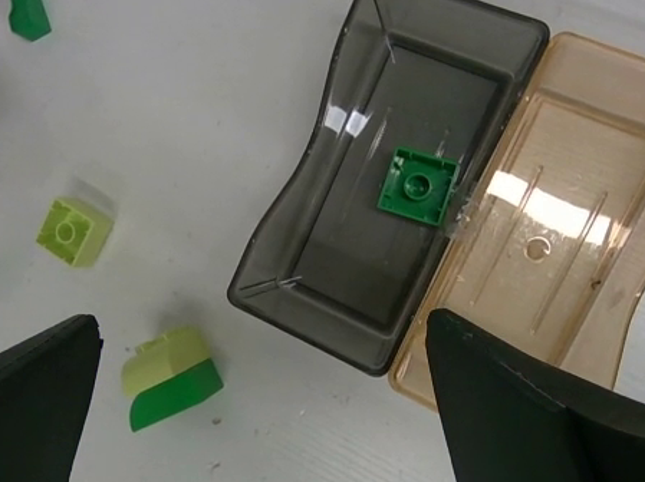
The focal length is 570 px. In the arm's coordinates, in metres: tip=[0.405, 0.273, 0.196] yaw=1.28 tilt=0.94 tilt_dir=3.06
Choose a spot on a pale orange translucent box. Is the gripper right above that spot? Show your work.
Pale orange translucent box: pixel (615, 154)
Spot straight below the gripper: (354, 296)
Offset right in the picture ≈ 0.129 m
Offset up in the picture ≈ 0.069 m
Picture right, in the arm's axes = (cos(yaw), sin(yaw)) = (cos(1.28), sin(1.28)) = (0.287, 0.958)
Picture up, in the arm's axes = (-sin(yaw), cos(yaw)) = (-0.958, 0.287)
Move = offset right * picture right + offset up * picture up = 0.129 * (0.287, 0.958) + 0.069 * (-0.958, 0.287) = (-0.029, 0.143) m
New position = tip + move = (0.405, 0.273) + (-0.029, 0.143) = (0.376, 0.416) m
Distance to move = sqrt((-0.029)^2 + 0.143^2) = 0.146 m
Lined up (within 0.02 m)? 0.146 >= 0.02, so no
